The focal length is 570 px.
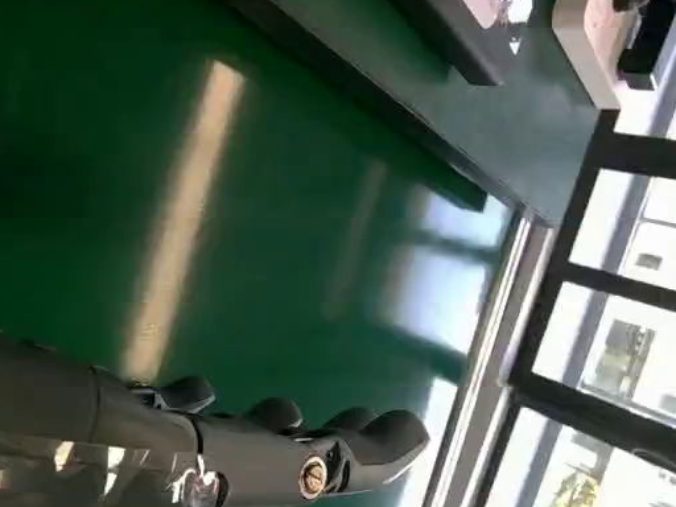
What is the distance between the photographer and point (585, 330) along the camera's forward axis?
100.70 inches

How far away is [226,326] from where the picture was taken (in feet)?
1.261

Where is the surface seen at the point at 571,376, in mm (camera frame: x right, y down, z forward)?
(996, 535, 2564)

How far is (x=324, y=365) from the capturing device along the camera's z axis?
0.492 metres

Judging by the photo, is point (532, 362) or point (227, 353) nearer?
point (227, 353)

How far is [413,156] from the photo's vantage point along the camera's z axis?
516 mm

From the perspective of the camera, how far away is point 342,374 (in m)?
0.519

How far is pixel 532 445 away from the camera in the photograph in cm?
256.8

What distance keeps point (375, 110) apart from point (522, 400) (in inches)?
95.06

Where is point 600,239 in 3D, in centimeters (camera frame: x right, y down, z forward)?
(111.3, -5.8, 257.0)

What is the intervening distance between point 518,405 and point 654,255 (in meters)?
0.843

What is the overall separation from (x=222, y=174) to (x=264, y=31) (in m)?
0.088

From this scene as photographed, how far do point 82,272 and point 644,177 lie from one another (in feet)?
8.707

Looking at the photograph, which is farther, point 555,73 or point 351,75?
point 555,73

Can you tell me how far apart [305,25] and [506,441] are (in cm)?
260.2

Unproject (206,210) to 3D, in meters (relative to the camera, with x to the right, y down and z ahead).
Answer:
(-0.081, -0.026, 0.344)

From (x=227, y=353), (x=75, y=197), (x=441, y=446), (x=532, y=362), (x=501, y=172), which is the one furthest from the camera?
(x=532, y=362)

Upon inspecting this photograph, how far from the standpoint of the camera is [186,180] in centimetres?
32.6

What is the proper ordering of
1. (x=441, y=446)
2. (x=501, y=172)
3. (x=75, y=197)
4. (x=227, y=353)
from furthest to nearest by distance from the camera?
(x=441, y=446)
(x=501, y=172)
(x=227, y=353)
(x=75, y=197)

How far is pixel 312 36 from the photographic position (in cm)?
32.6

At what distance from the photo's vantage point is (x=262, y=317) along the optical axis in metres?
0.412

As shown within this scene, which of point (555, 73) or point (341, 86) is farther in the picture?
point (555, 73)

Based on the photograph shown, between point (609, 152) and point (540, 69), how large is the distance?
7.230ft
